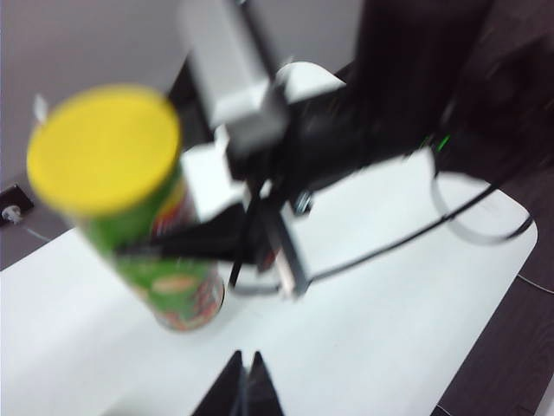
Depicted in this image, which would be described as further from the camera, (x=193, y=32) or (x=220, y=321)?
(x=220, y=321)

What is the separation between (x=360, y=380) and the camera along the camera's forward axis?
0.42m

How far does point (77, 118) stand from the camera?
0.20 metres

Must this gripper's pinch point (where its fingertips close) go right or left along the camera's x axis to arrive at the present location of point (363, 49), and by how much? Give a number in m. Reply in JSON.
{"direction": "right", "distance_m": 0.050}

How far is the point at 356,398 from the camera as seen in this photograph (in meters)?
0.41

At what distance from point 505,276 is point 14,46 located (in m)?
0.79

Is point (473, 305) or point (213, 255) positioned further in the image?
point (473, 305)

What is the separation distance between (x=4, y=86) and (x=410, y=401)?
757 mm

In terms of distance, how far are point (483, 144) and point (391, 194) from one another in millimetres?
326

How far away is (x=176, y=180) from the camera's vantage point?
8.26 inches

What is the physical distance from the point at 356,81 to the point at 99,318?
374 millimetres

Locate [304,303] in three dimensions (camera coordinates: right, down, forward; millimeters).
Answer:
(23, 112, 463)

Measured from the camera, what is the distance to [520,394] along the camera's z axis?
1090 mm

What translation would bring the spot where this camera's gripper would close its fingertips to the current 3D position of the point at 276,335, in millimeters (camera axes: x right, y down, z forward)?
(1, 104, 347)

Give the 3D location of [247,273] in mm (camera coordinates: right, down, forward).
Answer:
(-45, 78, 475)

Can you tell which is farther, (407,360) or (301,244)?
(301,244)

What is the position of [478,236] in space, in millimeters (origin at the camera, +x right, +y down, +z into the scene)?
(262, 37, 533)

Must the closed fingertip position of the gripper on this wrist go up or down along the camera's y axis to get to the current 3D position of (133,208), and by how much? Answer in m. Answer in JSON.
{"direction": "up", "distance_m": 0.038}

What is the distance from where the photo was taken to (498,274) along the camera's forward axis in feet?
1.66

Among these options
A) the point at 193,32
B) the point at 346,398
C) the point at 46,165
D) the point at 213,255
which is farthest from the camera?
the point at 346,398

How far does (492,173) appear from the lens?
24.2cm

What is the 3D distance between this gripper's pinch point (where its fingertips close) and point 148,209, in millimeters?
128

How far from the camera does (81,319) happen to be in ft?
1.41

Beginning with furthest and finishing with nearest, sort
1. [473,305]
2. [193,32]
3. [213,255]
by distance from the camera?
[473,305] > [213,255] > [193,32]

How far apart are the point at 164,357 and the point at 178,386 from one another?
0.03 metres

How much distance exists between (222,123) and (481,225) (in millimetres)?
491

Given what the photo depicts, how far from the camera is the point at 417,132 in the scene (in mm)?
228
